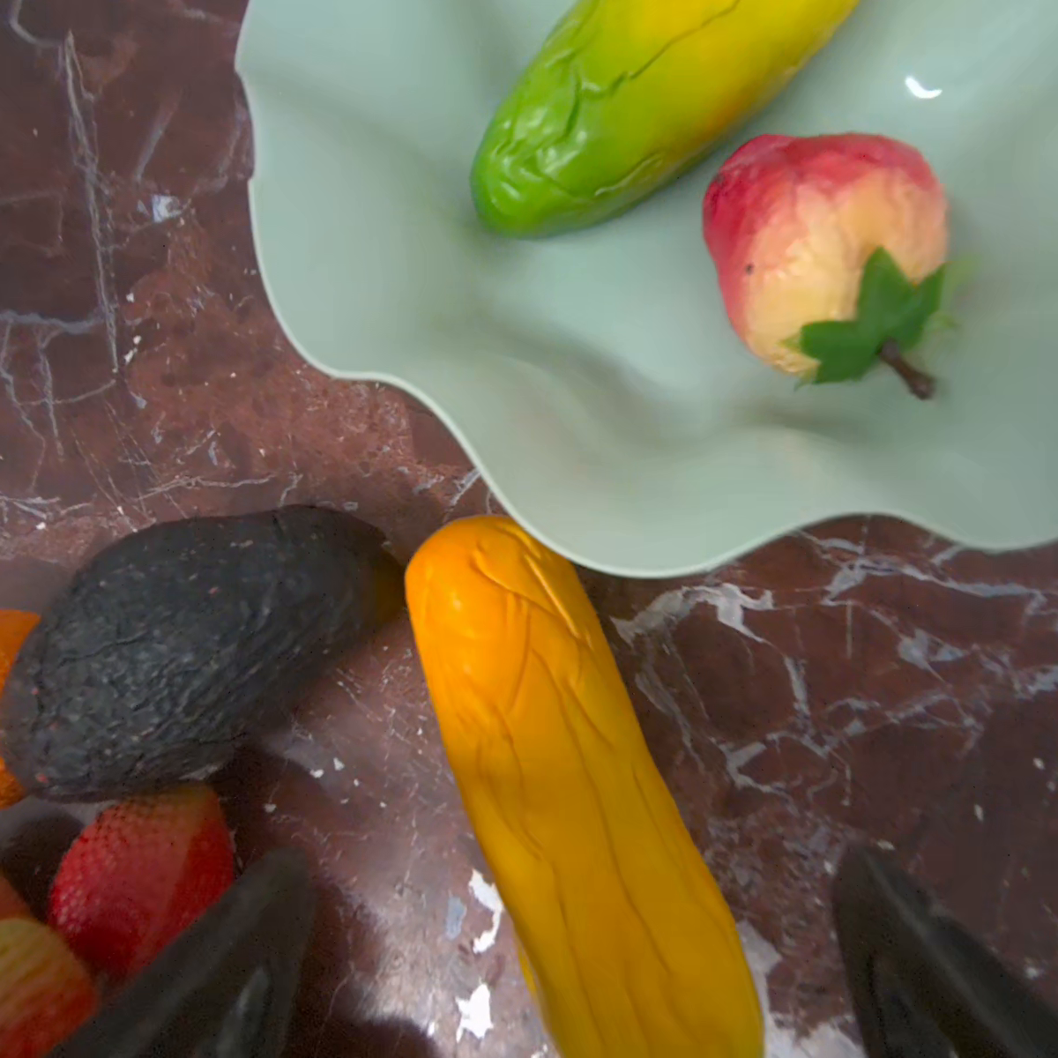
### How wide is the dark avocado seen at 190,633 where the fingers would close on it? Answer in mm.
48 millimetres.

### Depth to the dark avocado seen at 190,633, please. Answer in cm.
12.5 centimetres.

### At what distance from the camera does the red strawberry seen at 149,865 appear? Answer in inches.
5.1 inches.

